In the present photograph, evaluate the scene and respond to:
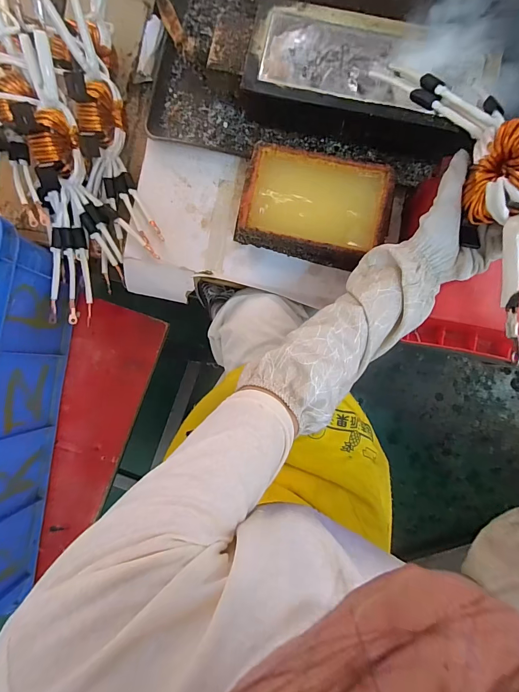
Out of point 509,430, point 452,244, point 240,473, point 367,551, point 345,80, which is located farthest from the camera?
point 509,430

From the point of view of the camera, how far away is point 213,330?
0.55 m

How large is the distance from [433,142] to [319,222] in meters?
0.23

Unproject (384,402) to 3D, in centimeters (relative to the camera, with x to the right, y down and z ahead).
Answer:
(47.6, 21.2, 133.6)

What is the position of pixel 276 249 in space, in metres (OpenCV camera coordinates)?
(0.028, -0.148, 0.547)

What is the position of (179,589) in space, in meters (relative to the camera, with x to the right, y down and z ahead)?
(-0.041, 0.127, 0.195)

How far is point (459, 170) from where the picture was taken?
36.2cm

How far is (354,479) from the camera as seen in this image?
0.47m

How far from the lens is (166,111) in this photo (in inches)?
22.29

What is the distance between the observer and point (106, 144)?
54.7cm

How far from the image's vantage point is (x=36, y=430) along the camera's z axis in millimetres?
604

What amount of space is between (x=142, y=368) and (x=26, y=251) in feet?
0.79

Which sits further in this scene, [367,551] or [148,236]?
[148,236]

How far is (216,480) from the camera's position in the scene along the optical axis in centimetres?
25.7

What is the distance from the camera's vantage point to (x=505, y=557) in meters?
0.32

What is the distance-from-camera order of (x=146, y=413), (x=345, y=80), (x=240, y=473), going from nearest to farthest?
(x=240, y=473), (x=345, y=80), (x=146, y=413)

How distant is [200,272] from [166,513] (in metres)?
0.39

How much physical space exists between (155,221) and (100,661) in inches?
20.28

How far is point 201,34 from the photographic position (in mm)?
571

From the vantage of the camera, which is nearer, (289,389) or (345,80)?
(289,389)

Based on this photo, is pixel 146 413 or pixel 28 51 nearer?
pixel 28 51

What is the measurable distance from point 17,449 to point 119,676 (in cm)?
50.6
